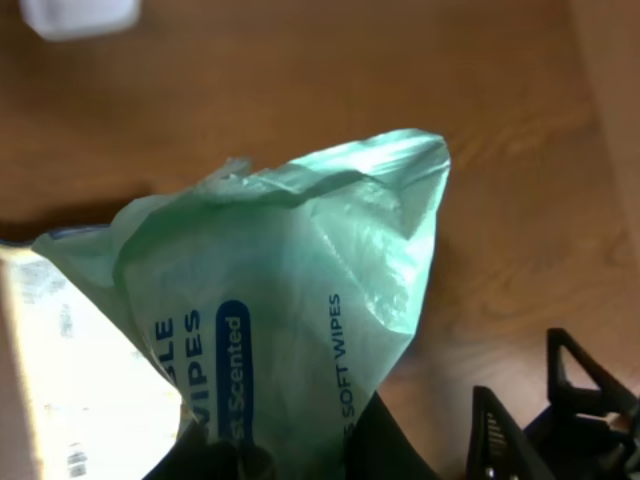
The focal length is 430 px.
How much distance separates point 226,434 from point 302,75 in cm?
47.4

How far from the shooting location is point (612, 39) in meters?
0.749

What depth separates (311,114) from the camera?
48.6 cm

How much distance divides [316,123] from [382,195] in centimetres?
43.0

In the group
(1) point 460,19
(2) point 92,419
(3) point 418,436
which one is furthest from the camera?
(1) point 460,19

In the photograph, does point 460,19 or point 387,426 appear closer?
point 387,426

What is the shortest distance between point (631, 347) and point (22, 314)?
2.988 ft

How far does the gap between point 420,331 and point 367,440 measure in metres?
0.498

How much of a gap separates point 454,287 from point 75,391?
0.449 m

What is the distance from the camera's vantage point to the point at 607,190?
2.642ft

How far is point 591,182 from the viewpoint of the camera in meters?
0.779

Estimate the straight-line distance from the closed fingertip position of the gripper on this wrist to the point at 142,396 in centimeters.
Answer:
27.9

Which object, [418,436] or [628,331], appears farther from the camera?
[628,331]

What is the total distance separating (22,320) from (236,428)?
318mm

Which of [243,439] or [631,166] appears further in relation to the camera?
[631,166]

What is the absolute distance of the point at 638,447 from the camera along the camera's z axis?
32.2cm

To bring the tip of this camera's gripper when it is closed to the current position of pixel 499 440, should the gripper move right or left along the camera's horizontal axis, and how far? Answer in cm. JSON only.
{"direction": "right", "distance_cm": 14.2}

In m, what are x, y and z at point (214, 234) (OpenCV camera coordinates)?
(-0.017, -0.001, 0.068)

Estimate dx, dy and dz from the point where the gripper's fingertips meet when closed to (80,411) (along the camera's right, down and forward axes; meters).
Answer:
(-0.173, 0.097, 0.218)

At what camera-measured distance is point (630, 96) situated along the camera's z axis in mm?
755

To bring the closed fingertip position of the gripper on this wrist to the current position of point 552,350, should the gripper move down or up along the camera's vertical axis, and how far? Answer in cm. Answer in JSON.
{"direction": "down", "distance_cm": 6.4}

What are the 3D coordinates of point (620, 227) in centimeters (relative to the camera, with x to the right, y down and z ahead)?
(53.2, -2.2, 81.4)

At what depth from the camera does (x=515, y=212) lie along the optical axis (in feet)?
2.165

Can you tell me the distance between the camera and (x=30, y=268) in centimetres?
30.0

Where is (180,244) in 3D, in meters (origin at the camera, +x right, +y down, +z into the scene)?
(-0.022, 0.001, 0.068)

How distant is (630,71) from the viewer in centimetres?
74.5

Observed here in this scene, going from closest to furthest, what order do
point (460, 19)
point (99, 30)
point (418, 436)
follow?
point (99, 30), point (418, 436), point (460, 19)
